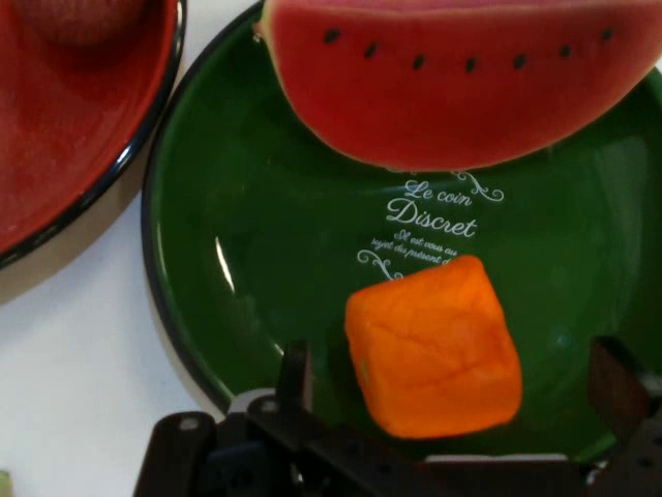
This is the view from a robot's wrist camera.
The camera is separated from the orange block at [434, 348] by 21 centimeters.
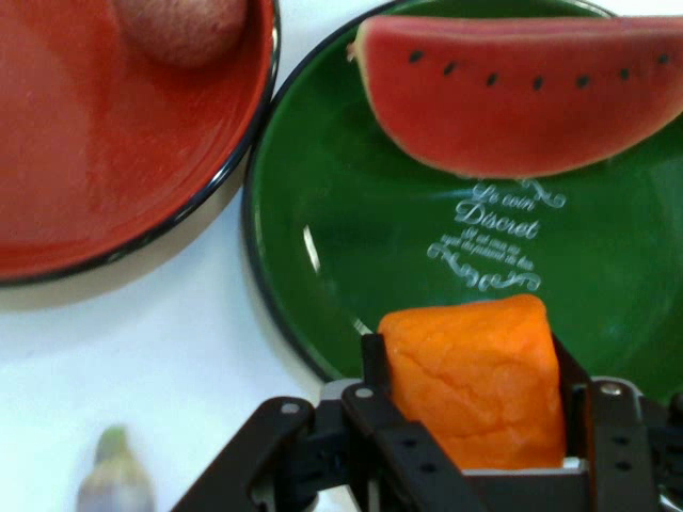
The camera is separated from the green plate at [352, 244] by 30 centimeters.
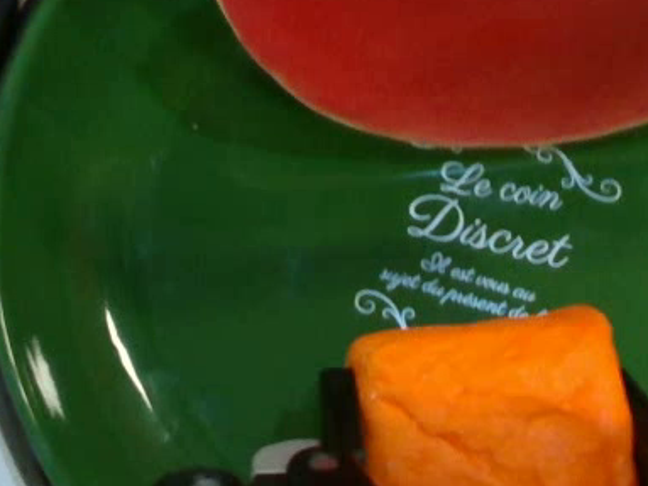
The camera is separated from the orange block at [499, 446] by 16 centimeters.
